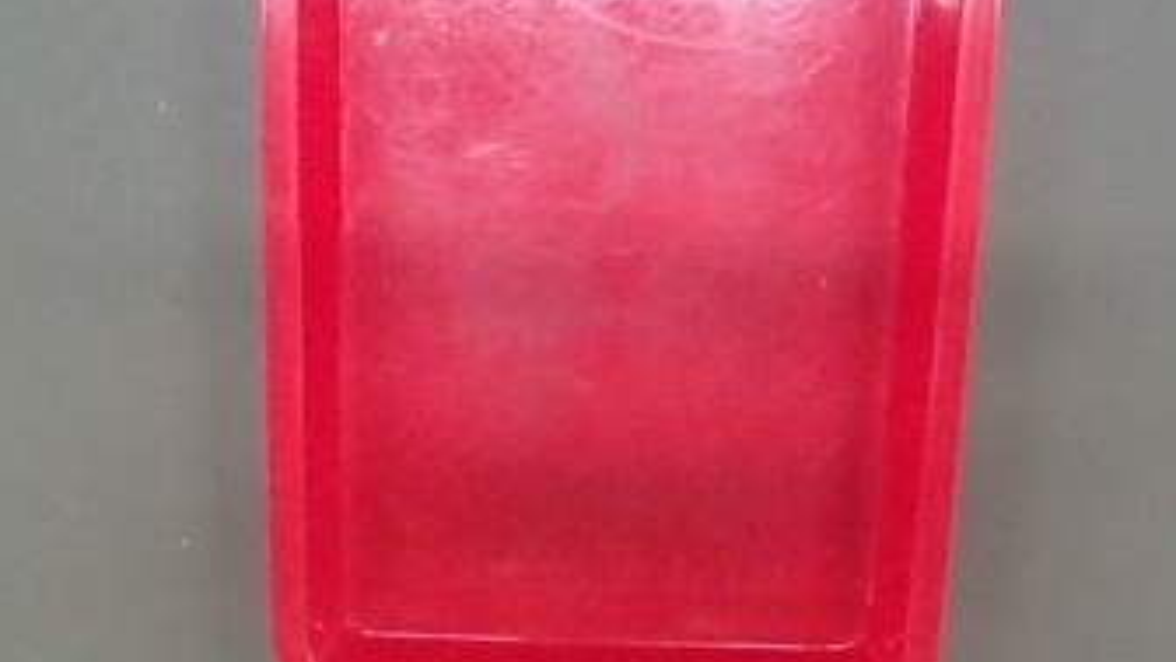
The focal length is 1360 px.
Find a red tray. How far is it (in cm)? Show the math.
Pixel: (628, 124)
Opposite edges: (267, 280), (970, 303)
Apparent span = √((970 − 267)² + (303 − 280)²) = 703 px
Physical span ≈ 26.3 cm
Distance = focal length × physical span ÷ apparent span = 1360 × 26.3 ÷ 703 = 50.9 cm
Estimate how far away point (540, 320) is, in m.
0.535
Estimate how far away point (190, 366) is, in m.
0.539
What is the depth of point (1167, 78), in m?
0.517
